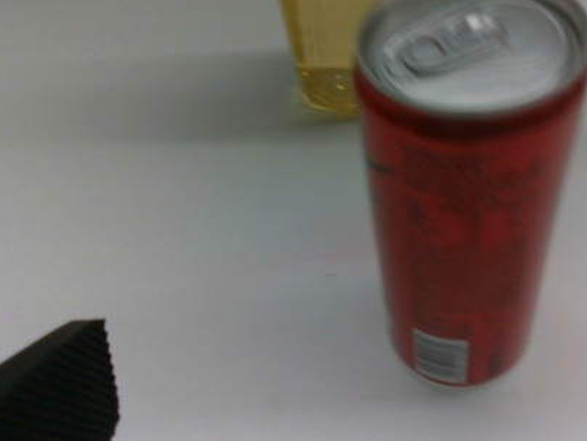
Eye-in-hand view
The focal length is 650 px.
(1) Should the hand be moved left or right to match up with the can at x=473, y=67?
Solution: Right, I think.
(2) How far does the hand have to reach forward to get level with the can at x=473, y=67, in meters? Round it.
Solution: 0.04 m in the pointing direction.
